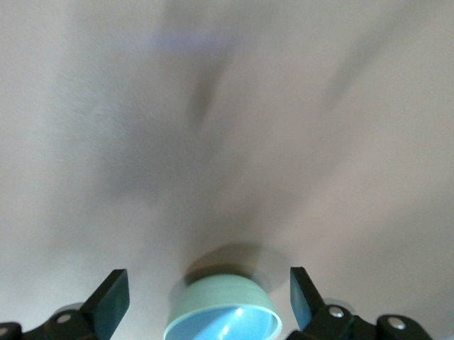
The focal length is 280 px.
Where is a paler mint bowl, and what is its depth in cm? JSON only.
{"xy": [207, 306], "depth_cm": 28.6}
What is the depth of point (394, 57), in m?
0.200
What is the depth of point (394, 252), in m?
0.365
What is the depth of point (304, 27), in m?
0.180
